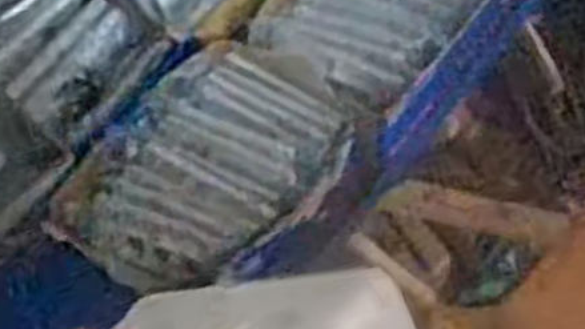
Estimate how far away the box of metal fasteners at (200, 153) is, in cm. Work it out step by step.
Opposite edges: (103, 269), (314, 67)
Physical size: about 23.4 cm
Size in pixels = sqrt((314 - 103)^2 + (269 - 67)^2) = 292 px
Focal length: about 1060 px
Distance from the camera = focal length * physical size / size in pixels = 1060 * 23.4 / 292 = 84.9 cm
